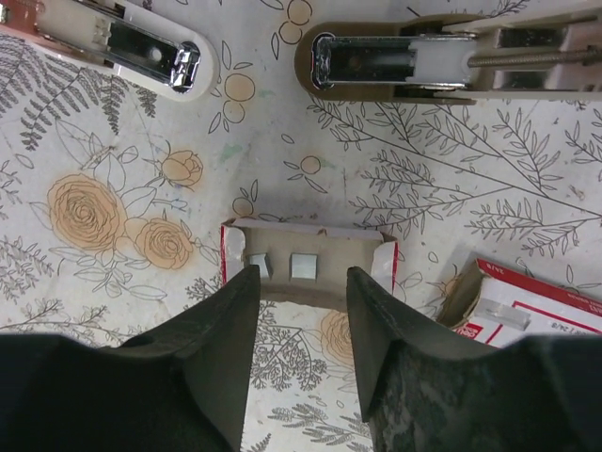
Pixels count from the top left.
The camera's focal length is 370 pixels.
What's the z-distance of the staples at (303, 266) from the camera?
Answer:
6.8 inches
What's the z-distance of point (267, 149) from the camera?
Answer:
6.2 inches
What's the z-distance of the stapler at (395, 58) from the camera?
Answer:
4.9 inches
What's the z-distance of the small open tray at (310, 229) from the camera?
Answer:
6.4 inches
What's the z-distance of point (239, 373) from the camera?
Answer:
3.9 inches
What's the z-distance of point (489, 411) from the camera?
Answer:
1.5 inches
